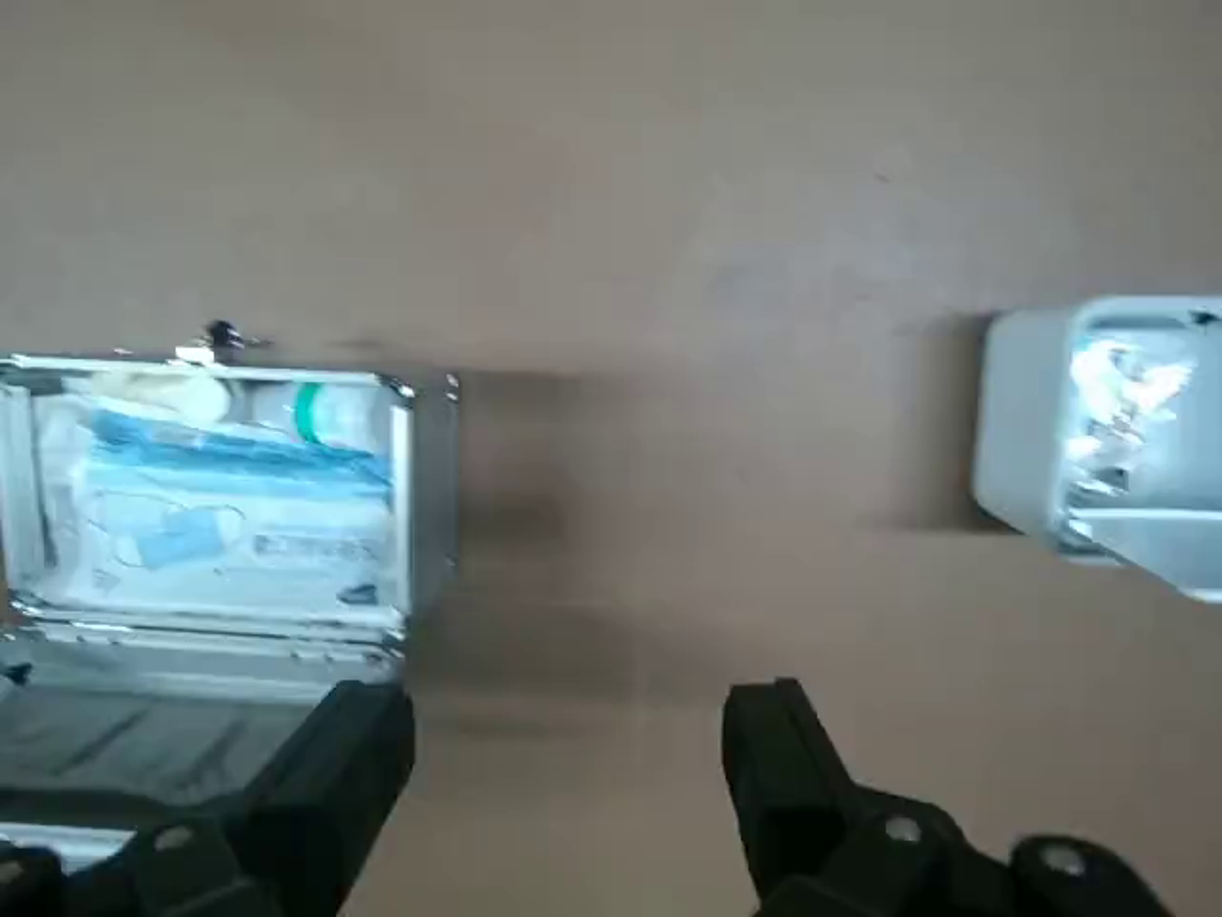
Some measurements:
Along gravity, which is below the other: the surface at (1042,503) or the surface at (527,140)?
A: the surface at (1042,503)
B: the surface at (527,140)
B
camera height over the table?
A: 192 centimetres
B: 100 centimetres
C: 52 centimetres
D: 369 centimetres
C
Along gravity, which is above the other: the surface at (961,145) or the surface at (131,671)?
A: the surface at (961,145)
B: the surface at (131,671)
B
